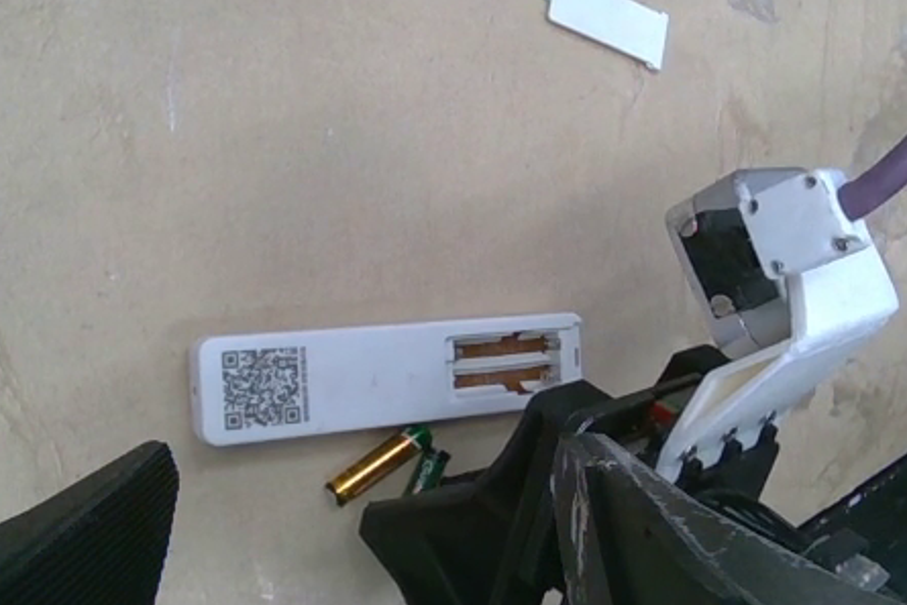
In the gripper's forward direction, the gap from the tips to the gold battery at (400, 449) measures 4 inches.
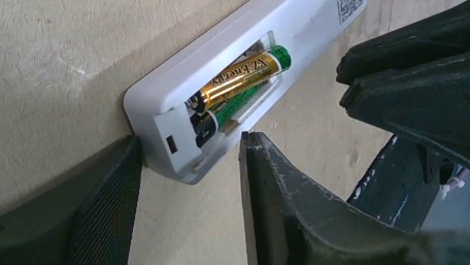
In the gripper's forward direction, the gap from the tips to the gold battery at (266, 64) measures 1 inch.
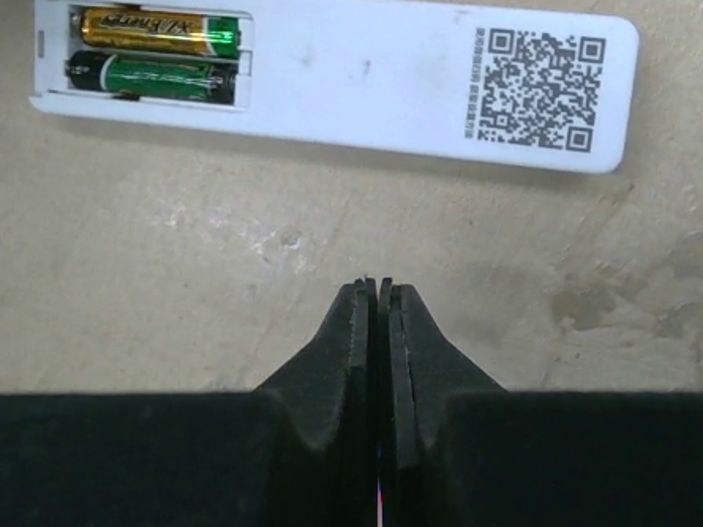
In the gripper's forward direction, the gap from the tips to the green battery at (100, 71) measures 2 inches.
